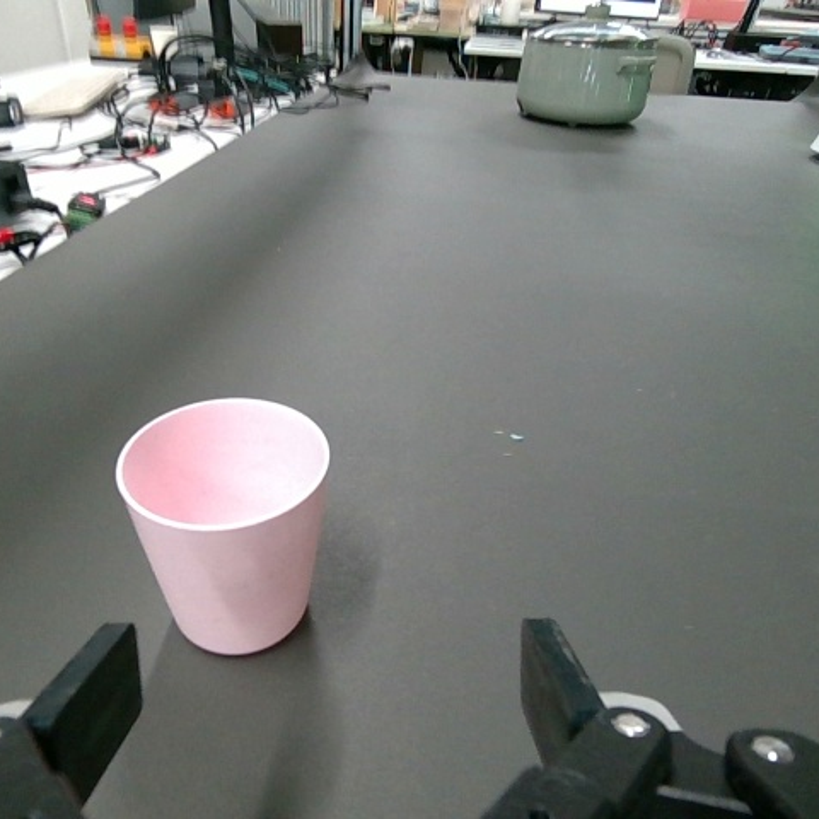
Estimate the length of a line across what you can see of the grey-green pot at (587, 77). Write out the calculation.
Actual size: about 23.6 cm
Edge pixels: (523, 50), (652, 77)
Apparent size = sqrt((652 - 523)^2 + (77 - 50)^2) = 132 px
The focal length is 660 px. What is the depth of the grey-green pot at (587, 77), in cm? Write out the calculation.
Depth = focal length * actual size / apparent size = 660 * 23.6 / 132 = 118.0 cm
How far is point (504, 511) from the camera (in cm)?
34.5
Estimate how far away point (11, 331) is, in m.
0.49
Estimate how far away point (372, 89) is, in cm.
148.6
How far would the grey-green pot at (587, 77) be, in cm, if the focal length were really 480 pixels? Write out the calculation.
Depth = focal length * actual size / apparent size = 480 * 23.6 / 132 = 85.8 cm
